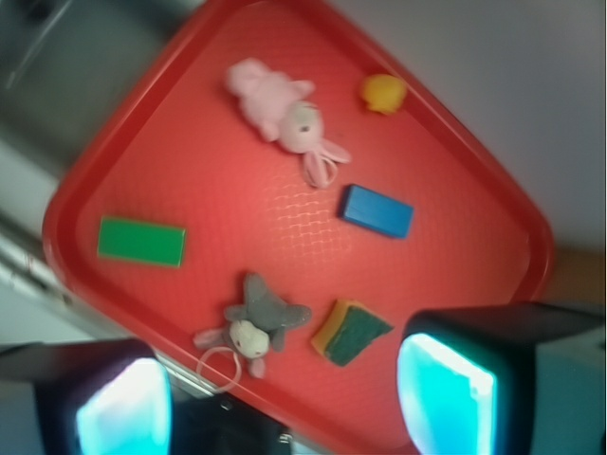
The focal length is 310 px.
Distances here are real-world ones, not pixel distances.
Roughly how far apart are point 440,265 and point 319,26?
0.760 ft

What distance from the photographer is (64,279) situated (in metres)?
0.210

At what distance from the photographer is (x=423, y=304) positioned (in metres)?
0.285

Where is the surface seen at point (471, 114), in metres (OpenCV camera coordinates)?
(0.153, -0.099, 0.252)

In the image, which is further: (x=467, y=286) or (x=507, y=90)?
(x=467, y=286)

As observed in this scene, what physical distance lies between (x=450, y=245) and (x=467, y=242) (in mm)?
19

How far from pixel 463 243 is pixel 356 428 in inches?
7.91

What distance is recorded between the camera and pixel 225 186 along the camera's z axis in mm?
241

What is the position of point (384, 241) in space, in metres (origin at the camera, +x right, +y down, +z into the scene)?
(0.083, 0.008, 0.271)

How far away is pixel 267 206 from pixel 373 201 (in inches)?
3.34

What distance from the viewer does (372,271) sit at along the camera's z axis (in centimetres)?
27.1

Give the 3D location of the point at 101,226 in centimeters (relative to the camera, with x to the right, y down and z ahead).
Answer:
(-13.0, -0.4, 21.3)

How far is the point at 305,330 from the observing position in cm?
26.3

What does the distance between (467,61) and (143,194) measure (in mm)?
255

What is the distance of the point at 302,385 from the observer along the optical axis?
268mm

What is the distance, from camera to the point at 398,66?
25.1 centimetres

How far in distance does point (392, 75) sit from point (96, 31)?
0.234 meters

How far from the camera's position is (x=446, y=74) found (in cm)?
23.4

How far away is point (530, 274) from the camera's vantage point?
305 millimetres
